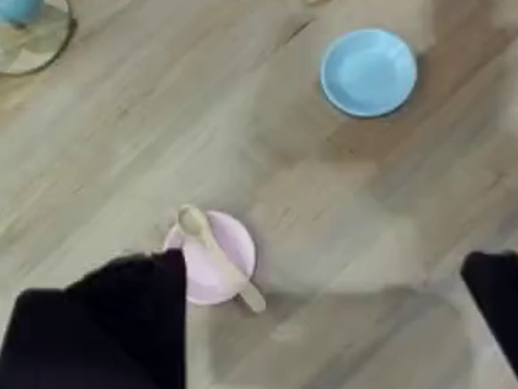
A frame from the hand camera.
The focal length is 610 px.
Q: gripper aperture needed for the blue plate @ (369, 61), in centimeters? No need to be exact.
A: 8
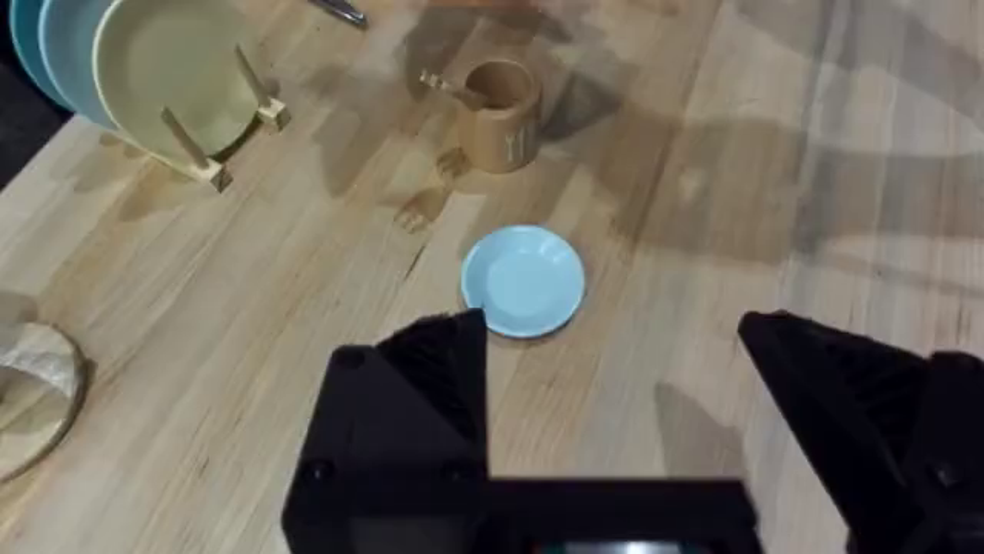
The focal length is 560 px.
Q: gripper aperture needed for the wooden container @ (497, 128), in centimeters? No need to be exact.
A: 5
